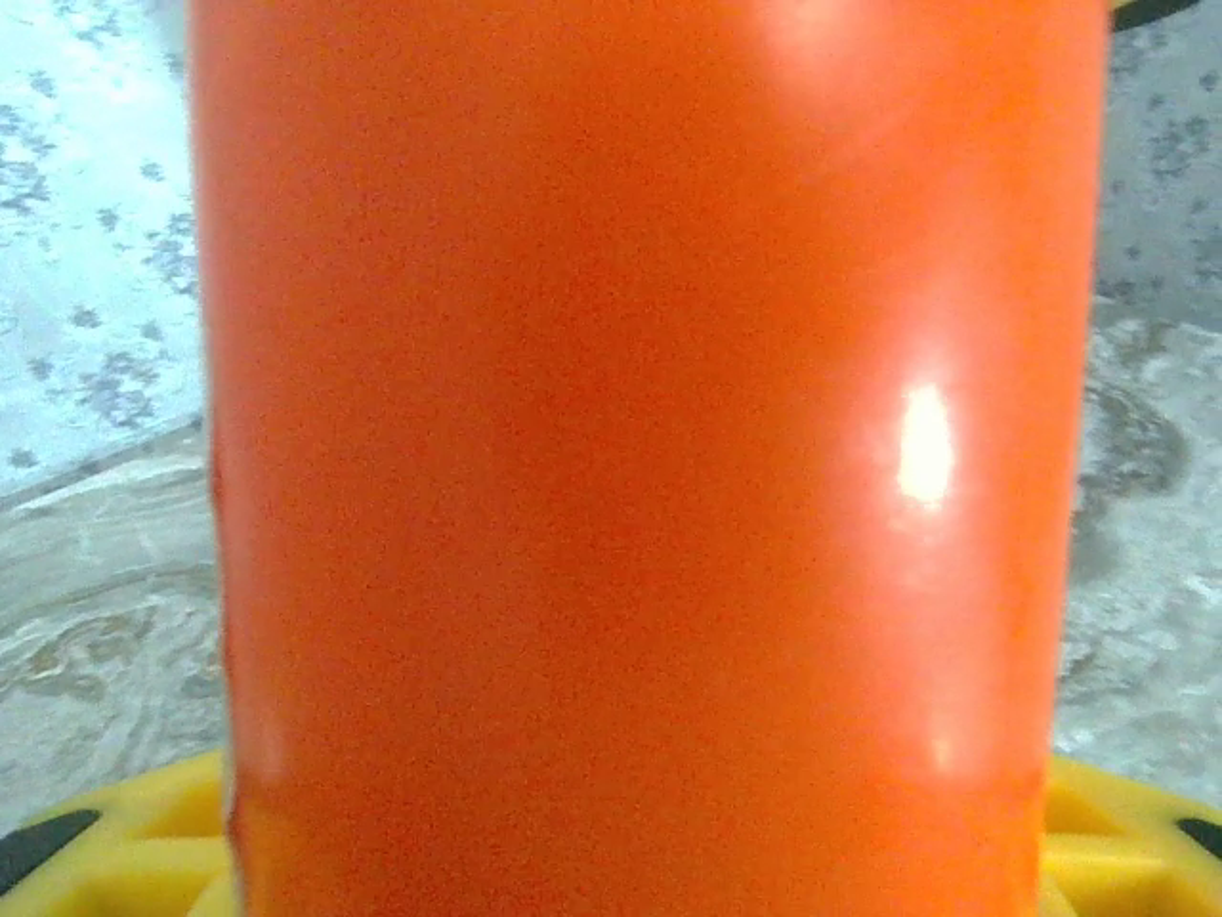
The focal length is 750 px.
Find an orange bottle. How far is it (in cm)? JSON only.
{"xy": [646, 333], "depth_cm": 4.3}
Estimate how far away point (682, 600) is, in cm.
4.4
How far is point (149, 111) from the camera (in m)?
0.380
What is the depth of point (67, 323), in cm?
39.6
